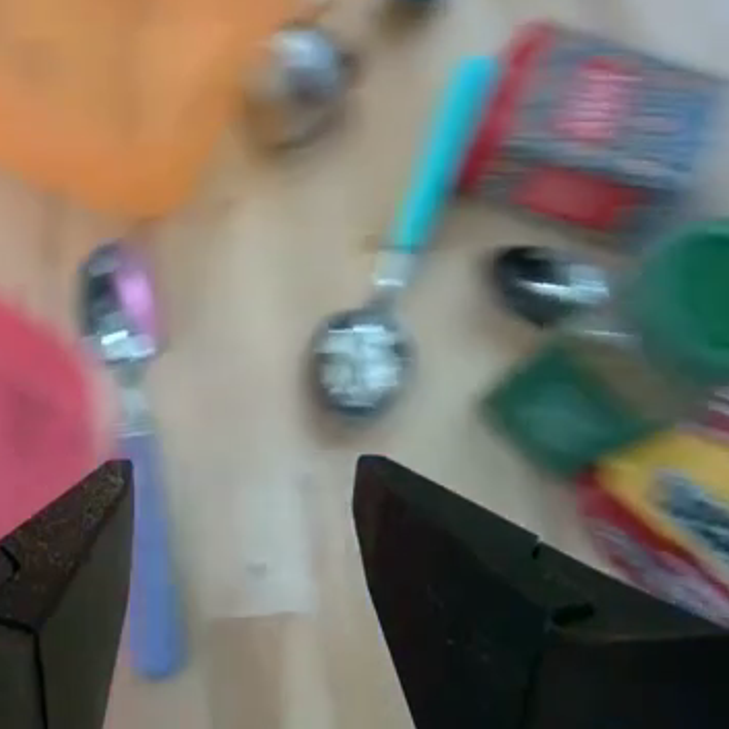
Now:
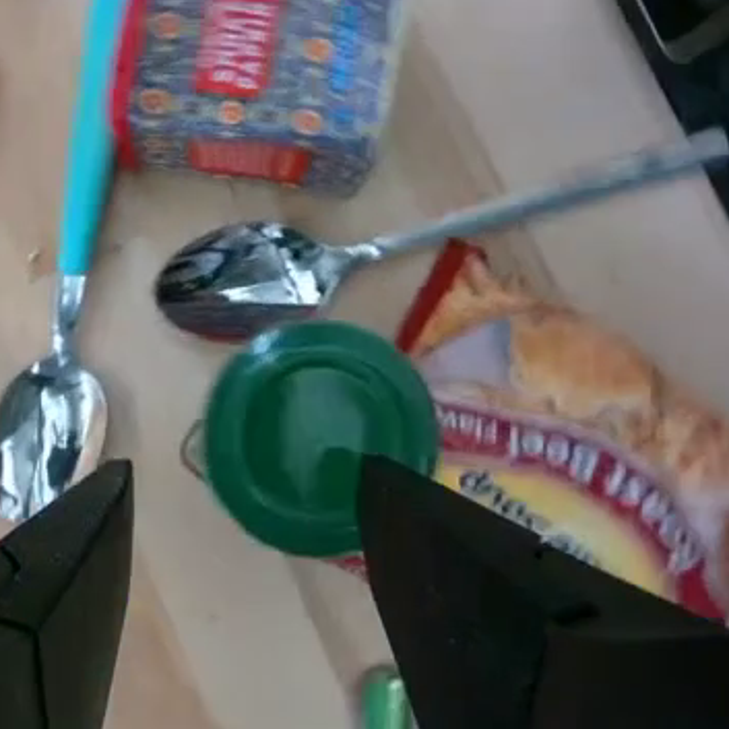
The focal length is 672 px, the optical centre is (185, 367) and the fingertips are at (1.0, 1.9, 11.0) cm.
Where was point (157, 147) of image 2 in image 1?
[502, 169]
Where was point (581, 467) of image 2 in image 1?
out of view
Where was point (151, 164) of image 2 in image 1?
[482, 189]
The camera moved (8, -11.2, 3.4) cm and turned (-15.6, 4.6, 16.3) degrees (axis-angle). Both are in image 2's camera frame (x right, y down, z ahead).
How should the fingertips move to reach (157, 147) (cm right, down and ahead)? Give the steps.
In image 1: (502, 169)
Lens distortion: small
With the camera's turn undone = (502, 169) rotated by (15.6, -4.6, -16.3) degrees = (377, -128)
Disparity in y = -128 - 147 = -275 px
Pixels from centre = -128 - 367 = -495 px
Depth = (focal length * move down - pixels from centre * move ahead) / disparity = (672 * (-11.2) - (-495) * 3.4) / (-275) = (-7526.4 - (-1683)) / (-275) = -5843.4 / (-275) = 21.2 cm
Right of the camera = (x - centre x) * depth / focal length = (157 - 185) * 21.2 / 672 = -0.9 cm
Down from the camera = (y - centre y) * depth / focal length = (147 - 367) * 21.2 / 672 = -6.9 cm
From the fingertips = (right, down, depth) - fingertips = (-0.9, -6.9, 21.2) - (1.0, 1.9, 11.0) = (-1.9, -8.8, 10.2) cm
Is that point where the fingertips would close? no
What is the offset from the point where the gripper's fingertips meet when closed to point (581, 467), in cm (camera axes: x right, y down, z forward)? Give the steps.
In image 1: out of view, so can't triangulate
Estimated depth: about 18.6 cm
Right of the camera = (x - centre x) * depth / focal length = (581 - 185) * 18.6 / 672 = 11.0 cm
Down from the camera = (y - centre y) * depth / focal length = (467 - 367) * 18.6 / 672 = 2.8 cm
From the fingertips = (right, down, depth) - fingertips = (11.0, 2.8, 18.6) - (1.0, 1.9, 11.0) = (10.0, 0.9, 7.6) cm
Is that point where the fingertips would close? no
